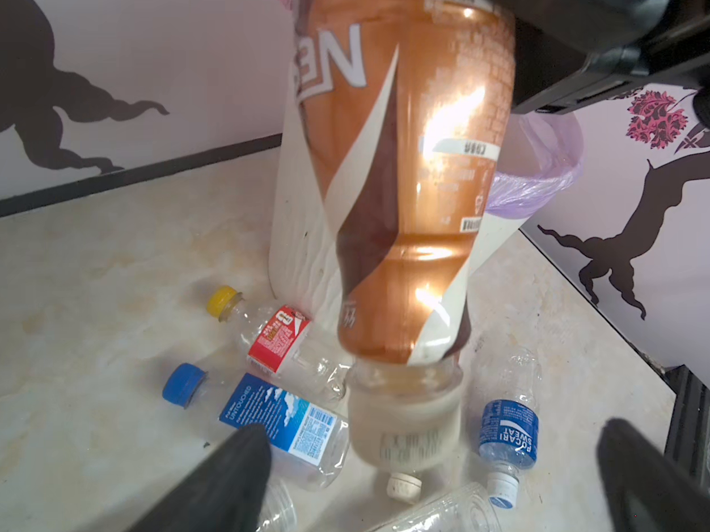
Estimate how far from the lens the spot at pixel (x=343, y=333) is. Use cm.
The camera is separated from the spot at pixel (x=343, y=333) by 11.0 cm.
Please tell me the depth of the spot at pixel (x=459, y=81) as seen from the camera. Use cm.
The spot at pixel (x=459, y=81) is at a depth of 8.4 cm.
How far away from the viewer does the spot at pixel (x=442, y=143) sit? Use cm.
From where the picture was taken, the spot at pixel (x=442, y=143) is about 8.8 cm away.
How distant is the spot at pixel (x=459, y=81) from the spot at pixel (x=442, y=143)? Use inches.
distance from the spot at pixel (x=442, y=143) to the spot at pixel (x=459, y=81) is roughly 0.5 in
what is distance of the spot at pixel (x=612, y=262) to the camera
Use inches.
The distance between the lens and the spot at pixel (x=612, y=262) is 25.1 in.
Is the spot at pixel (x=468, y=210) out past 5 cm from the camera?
Yes
